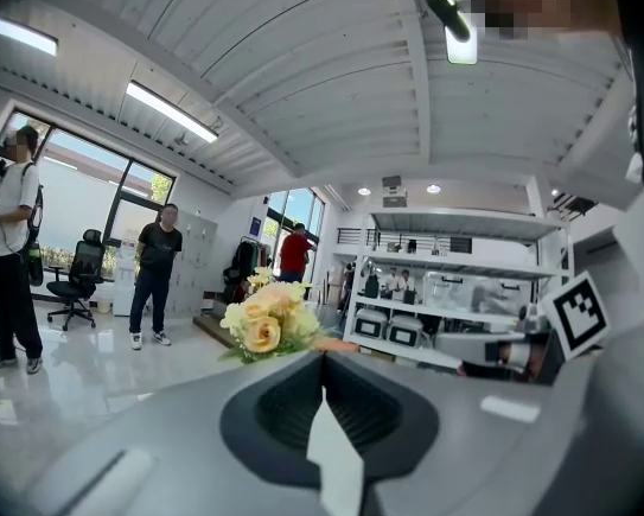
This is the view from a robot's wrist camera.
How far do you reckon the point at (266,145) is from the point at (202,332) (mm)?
2846 mm

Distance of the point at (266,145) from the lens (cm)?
210.5 cm

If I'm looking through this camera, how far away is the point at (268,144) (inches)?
83.8 in

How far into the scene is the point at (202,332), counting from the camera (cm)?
227.6 cm

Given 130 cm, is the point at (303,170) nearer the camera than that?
no

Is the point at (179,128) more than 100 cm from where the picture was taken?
yes

